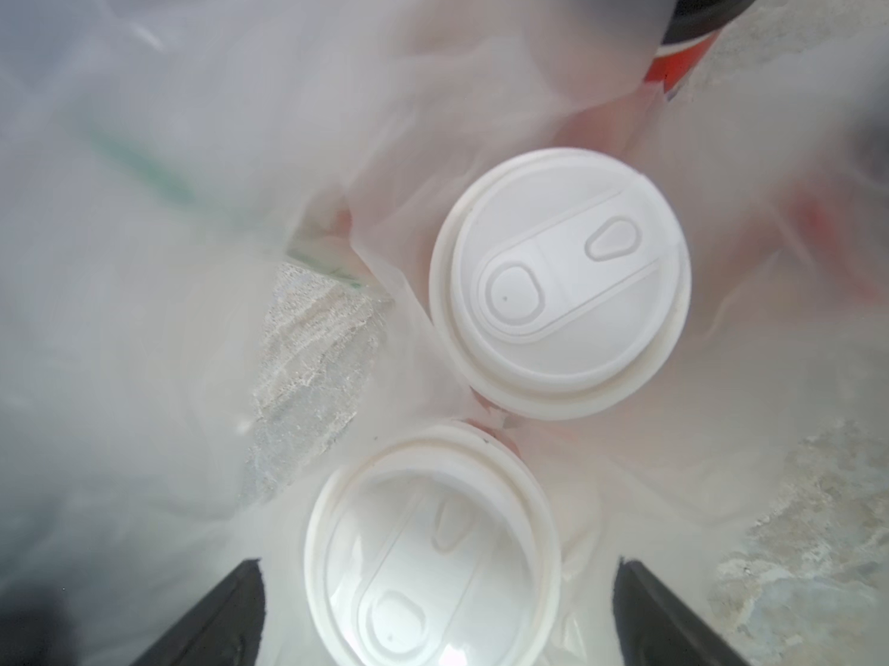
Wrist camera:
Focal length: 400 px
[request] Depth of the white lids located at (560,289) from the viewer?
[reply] 13.7 centimeters.
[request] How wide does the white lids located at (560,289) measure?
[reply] 8.9 centimeters.
